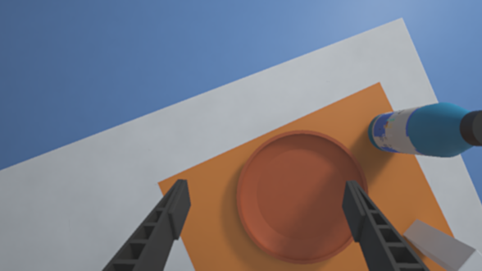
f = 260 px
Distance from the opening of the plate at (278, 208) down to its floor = 1.3 cm
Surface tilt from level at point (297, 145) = 16°
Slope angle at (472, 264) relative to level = 0°
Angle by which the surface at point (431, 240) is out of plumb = 0°
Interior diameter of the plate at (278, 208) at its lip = 16.7 cm
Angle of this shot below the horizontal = 86°
